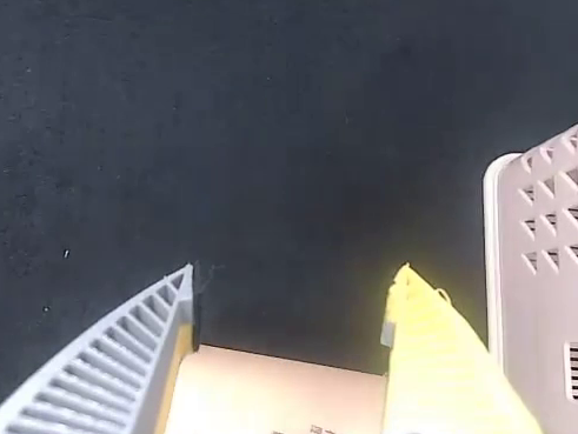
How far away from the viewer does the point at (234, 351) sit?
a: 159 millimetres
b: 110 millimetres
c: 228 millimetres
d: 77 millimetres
c

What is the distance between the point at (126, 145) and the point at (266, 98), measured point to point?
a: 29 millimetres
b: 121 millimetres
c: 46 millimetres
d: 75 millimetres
d

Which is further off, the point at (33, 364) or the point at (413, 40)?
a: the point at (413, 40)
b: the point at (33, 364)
a

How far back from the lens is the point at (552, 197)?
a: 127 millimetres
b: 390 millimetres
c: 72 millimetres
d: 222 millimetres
d

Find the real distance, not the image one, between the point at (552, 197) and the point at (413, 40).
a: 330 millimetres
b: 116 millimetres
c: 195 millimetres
b

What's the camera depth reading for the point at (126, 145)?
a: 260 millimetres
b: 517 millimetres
a

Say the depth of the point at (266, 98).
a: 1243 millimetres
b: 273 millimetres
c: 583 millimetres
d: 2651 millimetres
b

